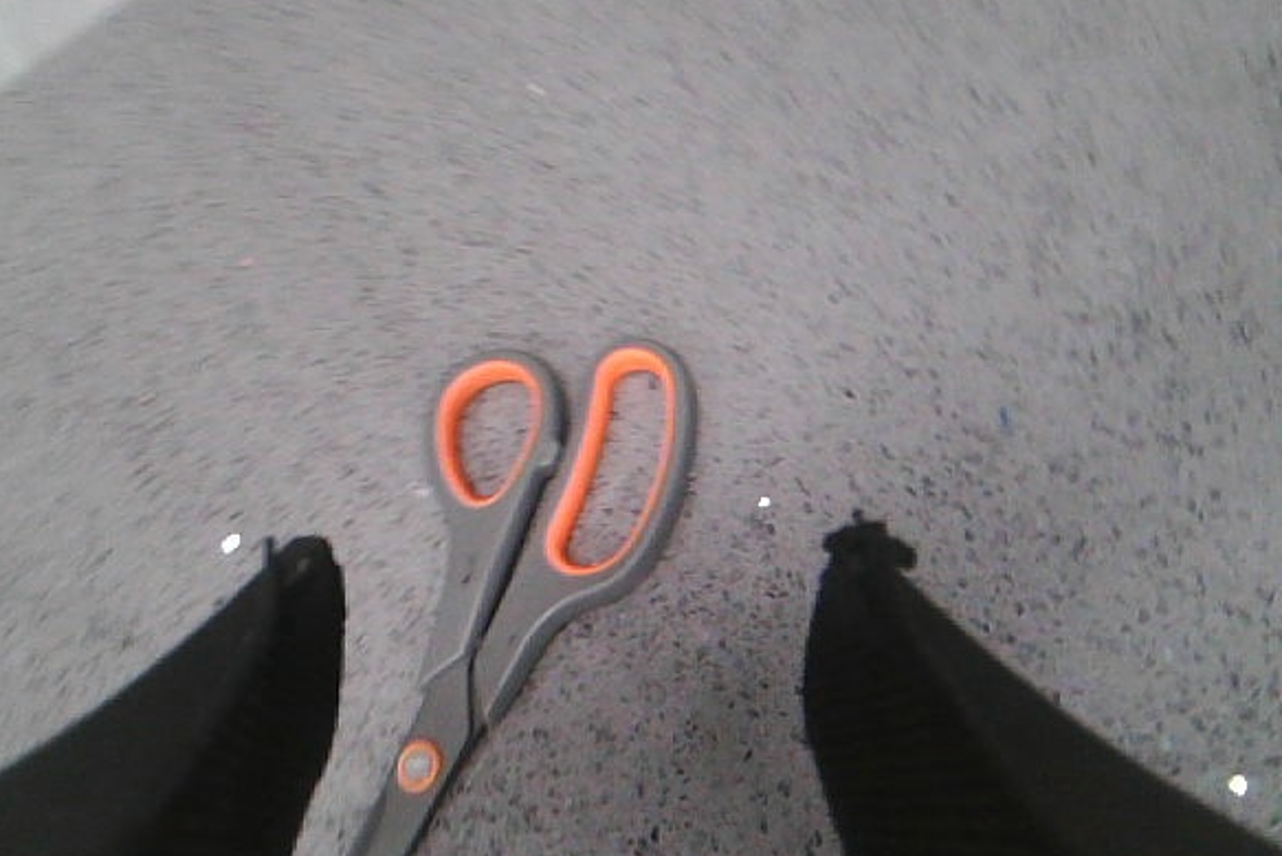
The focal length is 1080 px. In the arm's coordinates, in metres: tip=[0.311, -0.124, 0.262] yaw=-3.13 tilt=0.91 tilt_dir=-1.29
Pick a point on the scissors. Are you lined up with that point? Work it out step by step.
Scissors: at (517, 584)
Spot straight below the gripper: (770, 782)
Gap right in the picture ≈ -0.060 m
Gap up in the picture ≈ 0.046 m
Picture right, in the arm's axes = (cos(yaw), sin(yaw)) = (cos(-3.13), sin(-3.13)) = (-1.000, -0.012)
Picture up, in the arm's axes = (-sin(yaw), cos(yaw)) = (0.012, -1.000)
Move = gap right × picture right + gap up × picture up = -0.060 × (-1.000, -0.012) + 0.046 × (0.012, -1.000) = (0.061, -0.045) m
Target = tip + move = (0.311, -0.124) + (0.061, -0.045) = (0.372, -0.169) m
Distance to move = √(0.061² + (-0.045)²) = 0.076 m
Lined up (within 0.02 m)? 0.076 ≥ 0.02, so no
